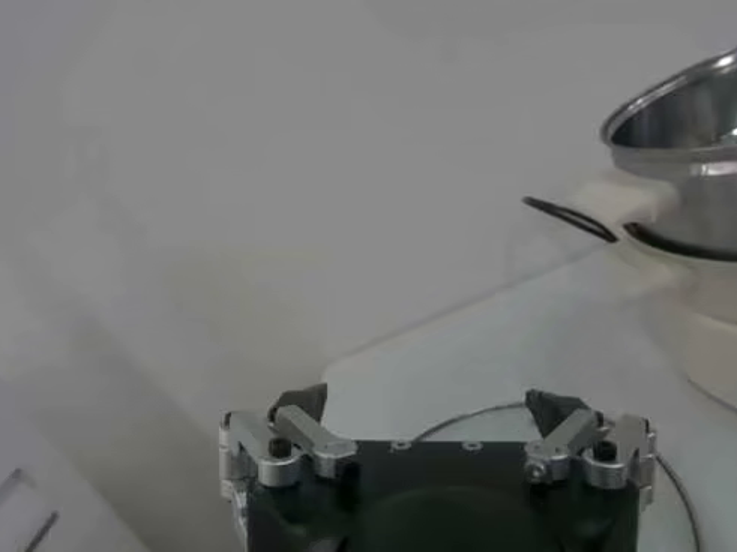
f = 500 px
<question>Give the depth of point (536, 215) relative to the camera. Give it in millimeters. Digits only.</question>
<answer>665</answer>
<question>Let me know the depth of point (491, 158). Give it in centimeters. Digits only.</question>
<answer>63.3</answer>
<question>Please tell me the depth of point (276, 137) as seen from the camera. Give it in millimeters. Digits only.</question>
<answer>614</answer>
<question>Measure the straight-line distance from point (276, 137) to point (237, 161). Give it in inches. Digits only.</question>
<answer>2.3</answer>
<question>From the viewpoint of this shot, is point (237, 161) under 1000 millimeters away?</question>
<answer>Yes.</answer>
